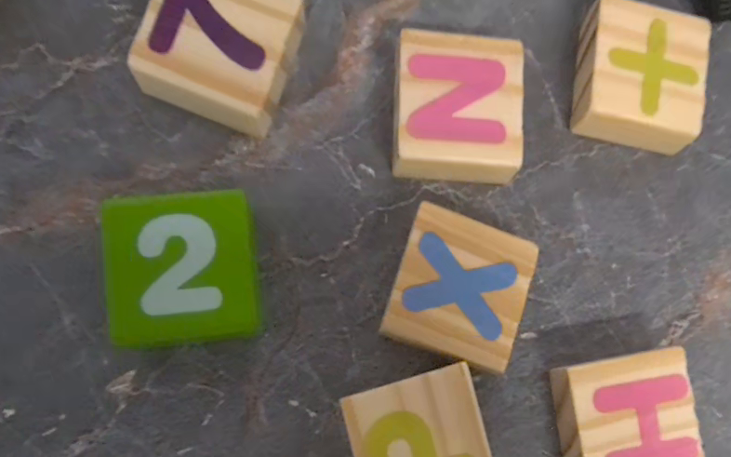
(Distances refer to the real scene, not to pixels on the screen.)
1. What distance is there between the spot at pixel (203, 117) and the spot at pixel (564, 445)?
113 mm
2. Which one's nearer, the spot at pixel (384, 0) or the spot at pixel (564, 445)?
the spot at pixel (564, 445)
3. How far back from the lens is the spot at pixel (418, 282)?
140 mm
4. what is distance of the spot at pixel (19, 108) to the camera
157 mm
